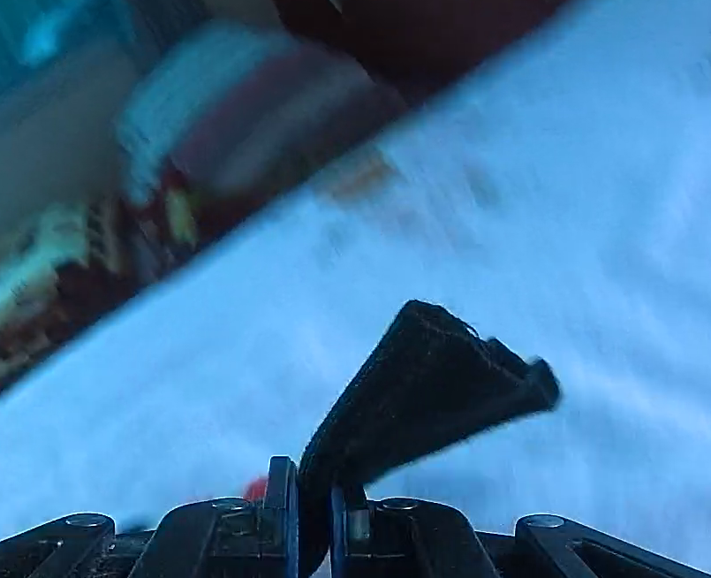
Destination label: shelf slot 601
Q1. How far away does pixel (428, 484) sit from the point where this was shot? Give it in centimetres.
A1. 20.9 centimeters

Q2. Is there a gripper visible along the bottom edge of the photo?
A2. Yes, a gripper is visible along the bottom edge.

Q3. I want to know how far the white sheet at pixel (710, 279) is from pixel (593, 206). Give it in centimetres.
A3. 8.6 centimeters

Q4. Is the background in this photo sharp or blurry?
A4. Blurry

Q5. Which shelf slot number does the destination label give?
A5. The label gives shelf slot 601.

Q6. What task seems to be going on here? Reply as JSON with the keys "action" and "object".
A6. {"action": "holding or moving", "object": "dark piece of fabric"}

